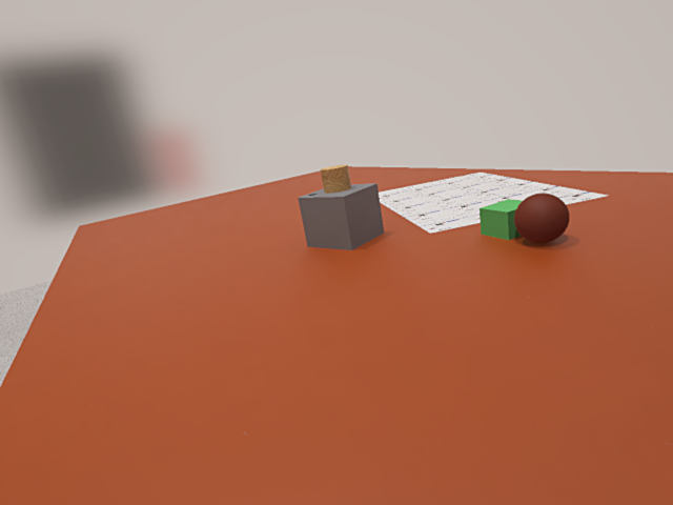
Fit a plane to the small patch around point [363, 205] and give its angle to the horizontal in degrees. 90
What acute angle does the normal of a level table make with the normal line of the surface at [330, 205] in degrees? 90
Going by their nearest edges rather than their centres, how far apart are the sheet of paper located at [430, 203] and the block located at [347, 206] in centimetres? 4.1
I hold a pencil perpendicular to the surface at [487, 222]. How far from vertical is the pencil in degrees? 90
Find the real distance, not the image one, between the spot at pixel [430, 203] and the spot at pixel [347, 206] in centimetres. 19.7
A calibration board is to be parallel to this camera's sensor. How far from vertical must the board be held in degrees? 17
